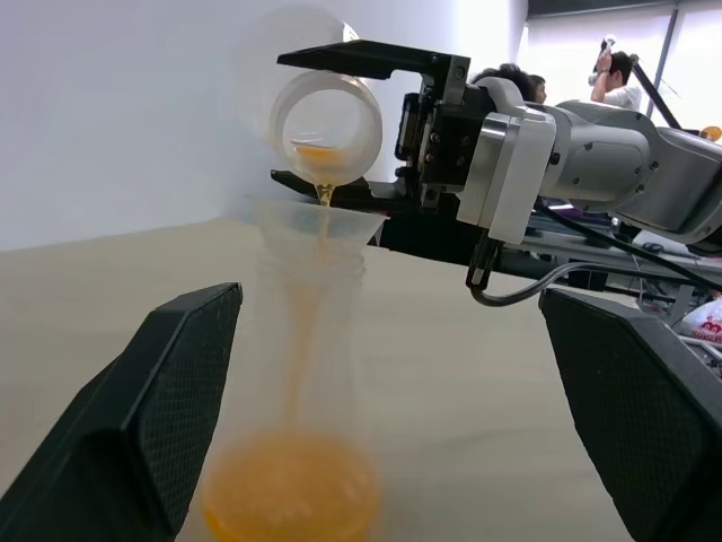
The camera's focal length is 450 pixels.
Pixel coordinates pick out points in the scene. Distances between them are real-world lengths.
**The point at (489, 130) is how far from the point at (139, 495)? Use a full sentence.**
The real-world distance between the point at (139, 495) and the point at (489, 130) is approximately 18.5 cm.

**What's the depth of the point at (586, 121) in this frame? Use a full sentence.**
In this image, the depth of the point at (586, 121) is roughly 24.7 cm.

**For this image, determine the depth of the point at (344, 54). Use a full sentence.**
The depth of the point at (344, 54) is 20.6 cm.

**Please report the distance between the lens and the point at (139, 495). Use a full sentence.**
Measured from the camera, the point at (139, 495) is 6.0 cm away.

